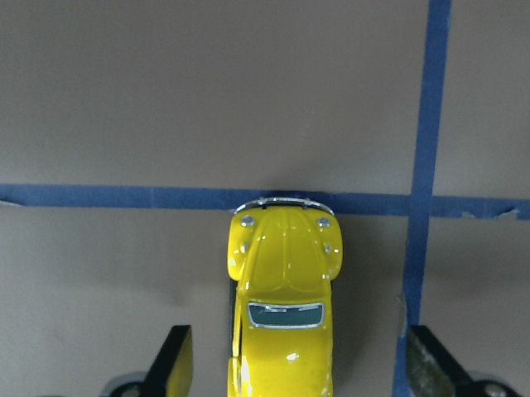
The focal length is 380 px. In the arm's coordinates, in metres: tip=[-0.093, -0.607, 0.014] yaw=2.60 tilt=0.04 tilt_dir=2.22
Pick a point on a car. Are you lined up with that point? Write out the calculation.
Car: at (282, 298)
Spot straight below the gripper: (297, 337)
Error right in the picture ≈ -0.005 m
Error up in the picture ≈ 0.020 m
Picture right, in the arm's axes = (cos(yaw), sin(yaw)) = (cos(2.60), sin(2.60)) = (-0.857, 0.516)
Picture up, in the arm's axes = (-sin(yaw), cos(yaw)) = (-0.516, -0.857)
Move = error right × picture right + error up × picture up = -0.005 × (-0.857, 0.516) + 0.020 × (-0.516, -0.857) = (-0.006, -0.020) m
Goal = tip + move = (-0.093, -0.607) + (-0.006, -0.020) = (-0.099, -0.627) m
Length of the move = √((-0.006)² + (-0.020)²) = 0.021 m
Lined up (within 0.02 m)? 0.021 ≥ 0.02, so no
